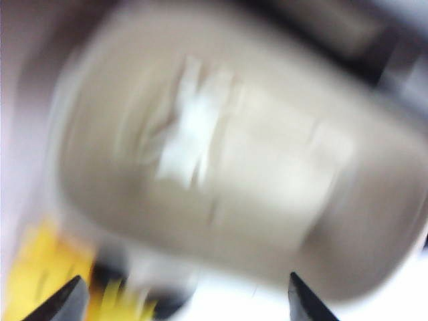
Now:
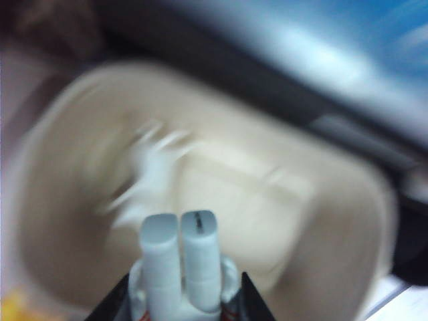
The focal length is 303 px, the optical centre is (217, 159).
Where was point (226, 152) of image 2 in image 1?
[270, 103]
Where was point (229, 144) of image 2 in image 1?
[276, 95]
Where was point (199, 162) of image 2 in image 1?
[240, 112]
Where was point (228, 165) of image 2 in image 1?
[270, 117]
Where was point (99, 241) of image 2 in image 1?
[135, 186]
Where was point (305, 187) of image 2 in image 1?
[346, 146]
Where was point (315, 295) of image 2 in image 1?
[346, 253]
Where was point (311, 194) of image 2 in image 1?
[351, 153]
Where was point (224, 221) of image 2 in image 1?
[260, 175]
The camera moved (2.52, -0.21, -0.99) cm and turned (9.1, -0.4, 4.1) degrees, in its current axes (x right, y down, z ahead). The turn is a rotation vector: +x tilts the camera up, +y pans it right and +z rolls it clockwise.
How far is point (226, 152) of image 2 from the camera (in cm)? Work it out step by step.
Match in image 1: (270, 103)
Lens distortion: small
Without the rotation = (270, 103) rotated by (-9.1, 0.4, -4.1) degrees = (269, 148)
Disparity in x = 269 - 226 = 43 px
Pixels from centre = 269 - 217 = 52 px
Depth = (focal length * move right - pixels from centre * move ahead) / disparity = (303 * 2.52 - 52 * (-0.99)) / 43 = (763.56 - (-51.48)) / 43 = 815.04 / 43 = 19.0 cm
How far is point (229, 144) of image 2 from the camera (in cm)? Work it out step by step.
Match in image 1: (276, 95)
Lens distortion: small
Without the rotation = (276, 95) rotated by (-9.1, 0.4, -4.1) degrees = (274, 140)
Disparity in x = 274 - 229 = 45 px
Pixels from centre = 274 - 217 = 57 px
Depth = (focal length * move right - pixels from centre * move ahead) / disparity = (303 * 2.52 - 57 * (-0.99)) / 45 = (763.56 - (-56.43)) / 45 = 819.99 / 45 = 18.2 cm
